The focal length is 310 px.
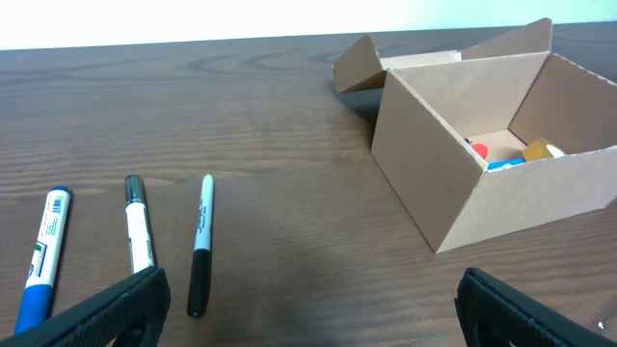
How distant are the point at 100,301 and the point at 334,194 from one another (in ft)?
0.804

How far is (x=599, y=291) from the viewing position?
0.241 metres

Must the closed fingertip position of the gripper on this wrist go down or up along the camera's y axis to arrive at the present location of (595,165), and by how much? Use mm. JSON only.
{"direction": "up", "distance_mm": 40}

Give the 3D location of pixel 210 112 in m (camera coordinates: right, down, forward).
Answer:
(-0.127, -0.079, 0.397)

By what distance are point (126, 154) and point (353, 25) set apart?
1.549ft

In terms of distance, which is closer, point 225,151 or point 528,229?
point 528,229

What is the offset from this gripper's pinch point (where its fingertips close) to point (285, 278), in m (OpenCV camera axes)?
(-0.018, 0.046, 0.146)

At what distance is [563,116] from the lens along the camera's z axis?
1.042 feet

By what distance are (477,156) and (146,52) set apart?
526mm

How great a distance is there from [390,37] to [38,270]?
612 mm

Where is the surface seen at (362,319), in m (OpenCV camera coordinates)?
(0.036, 0.103, 0.221)

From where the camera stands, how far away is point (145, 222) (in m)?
0.260

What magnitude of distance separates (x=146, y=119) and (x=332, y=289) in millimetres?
305

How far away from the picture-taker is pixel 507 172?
20.0 cm

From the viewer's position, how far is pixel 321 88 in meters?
0.448

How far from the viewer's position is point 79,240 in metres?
0.257

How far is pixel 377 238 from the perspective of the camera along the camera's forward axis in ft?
0.887

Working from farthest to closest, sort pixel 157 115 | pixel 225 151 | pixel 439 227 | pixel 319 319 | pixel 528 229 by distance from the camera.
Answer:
pixel 157 115 > pixel 225 151 > pixel 528 229 > pixel 439 227 > pixel 319 319

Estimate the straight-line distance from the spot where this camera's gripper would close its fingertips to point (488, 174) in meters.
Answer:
0.154

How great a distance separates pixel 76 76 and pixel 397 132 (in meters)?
0.463

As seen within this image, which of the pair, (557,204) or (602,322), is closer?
(602,322)

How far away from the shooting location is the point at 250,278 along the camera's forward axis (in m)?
0.240

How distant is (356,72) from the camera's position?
0.333 m

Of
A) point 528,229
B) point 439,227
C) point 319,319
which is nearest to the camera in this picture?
point 319,319

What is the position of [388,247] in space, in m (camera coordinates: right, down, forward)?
(0.065, 0.062, 0.264)

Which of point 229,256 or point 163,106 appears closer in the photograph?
point 229,256

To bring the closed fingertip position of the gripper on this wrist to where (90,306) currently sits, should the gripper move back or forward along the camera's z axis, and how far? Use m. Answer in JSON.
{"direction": "back", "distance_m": 0.027}
